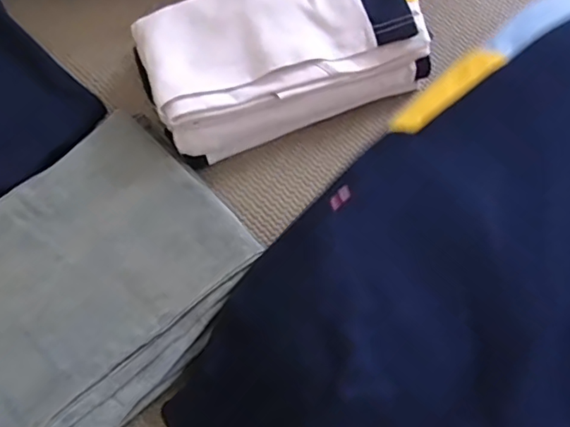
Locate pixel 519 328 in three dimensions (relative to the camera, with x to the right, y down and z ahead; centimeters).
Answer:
(16.1, 7.9, 35.8)

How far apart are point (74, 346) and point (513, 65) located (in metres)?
0.403

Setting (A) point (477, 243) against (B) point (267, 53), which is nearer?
(A) point (477, 243)

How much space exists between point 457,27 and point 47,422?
0.530 m

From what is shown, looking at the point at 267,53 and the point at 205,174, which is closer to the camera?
the point at 267,53

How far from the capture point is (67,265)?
18.14 inches

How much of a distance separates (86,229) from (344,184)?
223mm

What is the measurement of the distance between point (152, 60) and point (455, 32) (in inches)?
12.55

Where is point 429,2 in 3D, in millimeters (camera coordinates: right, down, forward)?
(162, -235, 590)

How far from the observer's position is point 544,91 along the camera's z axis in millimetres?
397

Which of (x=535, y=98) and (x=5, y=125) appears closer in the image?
(x=535, y=98)

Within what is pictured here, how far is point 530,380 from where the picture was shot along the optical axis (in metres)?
0.342

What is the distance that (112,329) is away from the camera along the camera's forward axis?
1.437 feet

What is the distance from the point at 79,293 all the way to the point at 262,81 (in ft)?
0.763

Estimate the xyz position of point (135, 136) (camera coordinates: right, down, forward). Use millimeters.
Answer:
(-134, -71, 508)

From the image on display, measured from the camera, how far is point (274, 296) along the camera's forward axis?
401 mm

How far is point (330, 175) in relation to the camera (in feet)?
1.726

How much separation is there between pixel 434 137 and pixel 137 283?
0.881 feet

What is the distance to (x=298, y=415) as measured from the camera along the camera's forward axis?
360 millimetres

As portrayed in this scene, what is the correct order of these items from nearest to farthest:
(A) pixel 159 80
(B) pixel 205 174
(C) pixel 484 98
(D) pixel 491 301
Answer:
(D) pixel 491 301 → (C) pixel 484 98 → (A) pixel 159 80 → (B) pixel 205 174

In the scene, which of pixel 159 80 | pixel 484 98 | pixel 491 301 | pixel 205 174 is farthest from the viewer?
pixel 205 174

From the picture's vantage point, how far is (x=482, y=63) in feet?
1.404

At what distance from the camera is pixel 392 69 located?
0.503 meters
